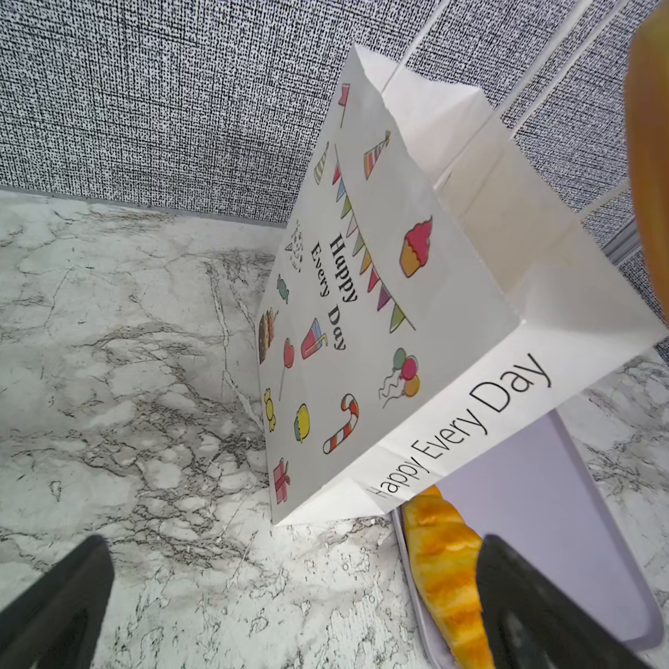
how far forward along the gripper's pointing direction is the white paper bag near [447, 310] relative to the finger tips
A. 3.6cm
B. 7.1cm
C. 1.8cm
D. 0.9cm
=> B.
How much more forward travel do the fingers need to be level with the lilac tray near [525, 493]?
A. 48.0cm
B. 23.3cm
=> B.
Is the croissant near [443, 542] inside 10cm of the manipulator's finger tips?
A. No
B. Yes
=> A.
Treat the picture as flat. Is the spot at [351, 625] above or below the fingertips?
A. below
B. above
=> A.
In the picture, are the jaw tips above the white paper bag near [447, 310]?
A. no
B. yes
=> A.
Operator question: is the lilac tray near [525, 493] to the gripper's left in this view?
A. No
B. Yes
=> A.
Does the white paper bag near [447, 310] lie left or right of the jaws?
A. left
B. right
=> B.
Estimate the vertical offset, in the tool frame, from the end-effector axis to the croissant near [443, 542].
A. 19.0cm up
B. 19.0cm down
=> B.
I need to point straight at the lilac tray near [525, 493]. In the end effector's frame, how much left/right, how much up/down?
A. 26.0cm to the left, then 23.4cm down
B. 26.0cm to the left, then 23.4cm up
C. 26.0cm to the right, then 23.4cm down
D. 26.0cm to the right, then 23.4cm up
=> C.
